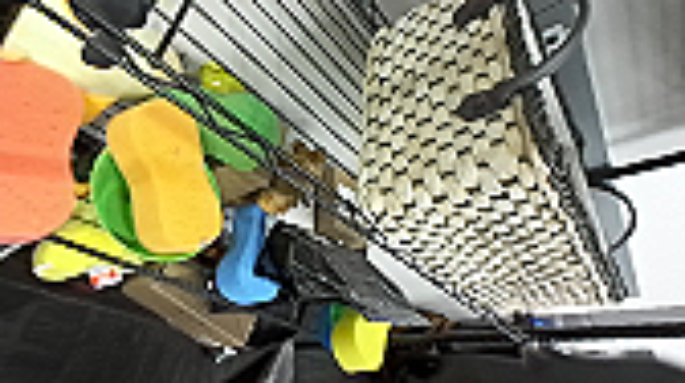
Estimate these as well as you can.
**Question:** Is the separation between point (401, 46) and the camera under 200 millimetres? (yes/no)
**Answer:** No

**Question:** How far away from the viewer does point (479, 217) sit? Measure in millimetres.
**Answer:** 335 millimetres

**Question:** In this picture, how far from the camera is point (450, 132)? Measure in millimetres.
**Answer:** 318 millimetres

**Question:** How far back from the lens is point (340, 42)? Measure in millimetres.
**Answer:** 686 millimetres

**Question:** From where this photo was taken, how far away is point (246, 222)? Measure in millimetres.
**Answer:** 743 millimetres

